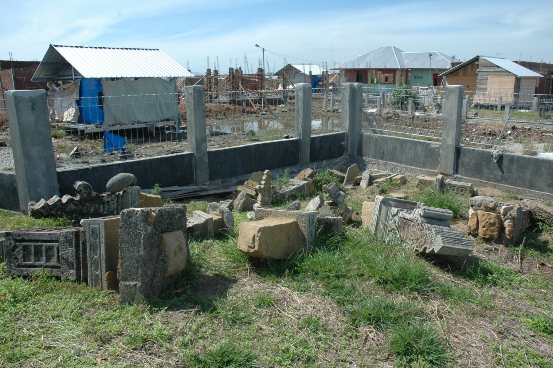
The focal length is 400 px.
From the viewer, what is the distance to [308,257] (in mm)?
4465

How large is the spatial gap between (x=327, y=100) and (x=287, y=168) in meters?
4.03

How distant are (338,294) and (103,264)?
2.30 m

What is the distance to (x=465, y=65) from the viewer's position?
26.2 metres

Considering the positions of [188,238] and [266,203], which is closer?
[188,238]

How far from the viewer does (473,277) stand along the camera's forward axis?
14.3 feet

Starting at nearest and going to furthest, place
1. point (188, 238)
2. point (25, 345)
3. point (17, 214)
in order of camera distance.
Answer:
1. point (25, 345)
2. point (188, 238)
3. point (17, 214)

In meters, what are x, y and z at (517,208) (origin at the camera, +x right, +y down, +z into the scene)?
(3.06, 0.31, 5.09)

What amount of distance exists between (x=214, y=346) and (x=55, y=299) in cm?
173

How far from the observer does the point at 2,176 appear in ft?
20.4

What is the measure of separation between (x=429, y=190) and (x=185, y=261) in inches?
183

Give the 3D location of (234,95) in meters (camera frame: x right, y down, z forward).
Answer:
(-1.53, -3.25, 14.66)

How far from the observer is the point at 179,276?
13.6 feet

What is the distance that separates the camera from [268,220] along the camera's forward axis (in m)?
4.61

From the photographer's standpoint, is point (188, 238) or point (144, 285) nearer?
point (144, 285)

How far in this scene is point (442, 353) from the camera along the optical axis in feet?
10.2

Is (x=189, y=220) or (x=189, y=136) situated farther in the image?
(x=189, y=136)

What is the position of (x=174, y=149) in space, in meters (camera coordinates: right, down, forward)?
(-2.08, -0.70, 8.21)

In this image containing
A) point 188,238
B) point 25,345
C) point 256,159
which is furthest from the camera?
point 256,159

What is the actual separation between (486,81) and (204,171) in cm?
2249

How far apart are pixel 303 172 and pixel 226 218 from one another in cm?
307

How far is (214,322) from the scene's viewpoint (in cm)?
349

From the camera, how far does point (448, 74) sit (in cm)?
2767
